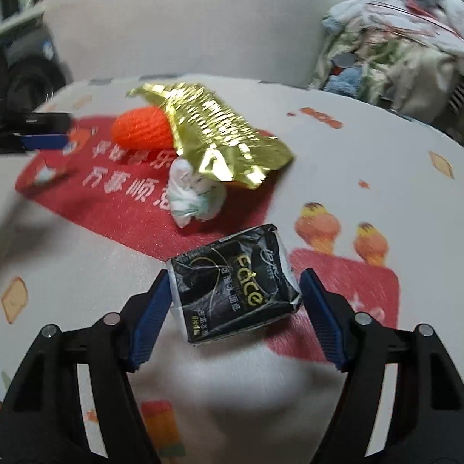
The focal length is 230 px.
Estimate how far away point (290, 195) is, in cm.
19.6
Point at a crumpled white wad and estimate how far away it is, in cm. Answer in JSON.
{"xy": [194, 196], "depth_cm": 16.0}
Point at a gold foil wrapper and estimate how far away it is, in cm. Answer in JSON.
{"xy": [222, 131], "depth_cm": 16.3}
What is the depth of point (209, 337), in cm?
9.5
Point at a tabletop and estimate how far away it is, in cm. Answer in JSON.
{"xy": [407, 184], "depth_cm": 20.2}
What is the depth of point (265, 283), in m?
0.108
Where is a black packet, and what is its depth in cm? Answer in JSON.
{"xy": [234, 284], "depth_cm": 10.8}
